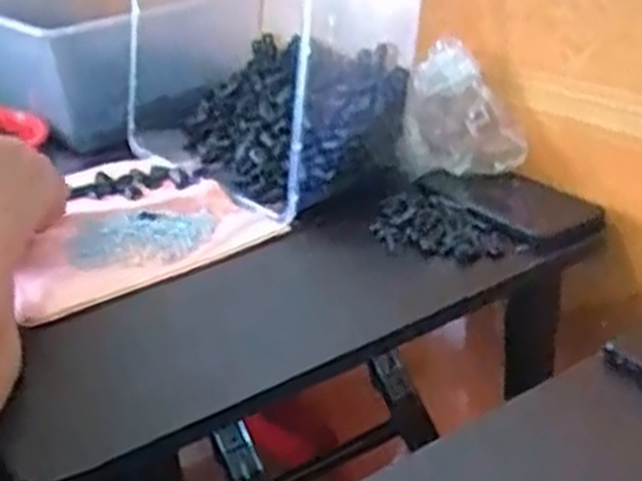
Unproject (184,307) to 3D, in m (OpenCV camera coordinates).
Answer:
(-0.103, 0.051, 0.671)

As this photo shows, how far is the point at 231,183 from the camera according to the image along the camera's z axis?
86.1 centimetres

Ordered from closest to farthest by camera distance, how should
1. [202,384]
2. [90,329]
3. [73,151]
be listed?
[202,384] < [90,329] < [73,151]

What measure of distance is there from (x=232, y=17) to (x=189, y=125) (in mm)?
174

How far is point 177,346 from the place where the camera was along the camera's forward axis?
2.037 ft

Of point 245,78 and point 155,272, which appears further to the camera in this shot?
point 245,78

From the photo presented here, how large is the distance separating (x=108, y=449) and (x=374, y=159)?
0.415 metres

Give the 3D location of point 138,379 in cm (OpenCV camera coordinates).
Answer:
(-11.9, 9.0, 57.9)

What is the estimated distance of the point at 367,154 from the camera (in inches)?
32.93

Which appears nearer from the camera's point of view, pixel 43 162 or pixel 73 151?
pixel 43 162

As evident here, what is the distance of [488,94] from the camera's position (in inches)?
31.97

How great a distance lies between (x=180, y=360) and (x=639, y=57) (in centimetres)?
42.6

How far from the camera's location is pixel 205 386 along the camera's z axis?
57.3 centimetres

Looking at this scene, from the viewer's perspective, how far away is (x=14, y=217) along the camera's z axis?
73.3 cm

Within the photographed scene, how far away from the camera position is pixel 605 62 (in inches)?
28.74

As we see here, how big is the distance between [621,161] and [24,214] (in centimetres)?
49.4

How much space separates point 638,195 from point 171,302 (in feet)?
1.259

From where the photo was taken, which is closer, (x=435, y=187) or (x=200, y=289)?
(x=200, y=289)

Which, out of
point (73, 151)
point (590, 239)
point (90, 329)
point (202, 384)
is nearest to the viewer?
point (202, 384)

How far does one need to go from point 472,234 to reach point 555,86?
0.500 feet

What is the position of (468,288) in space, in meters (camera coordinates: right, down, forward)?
(0.111, 0.036, 0.673)

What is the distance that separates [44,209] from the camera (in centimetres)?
76.0

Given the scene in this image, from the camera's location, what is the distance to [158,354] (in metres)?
0.608
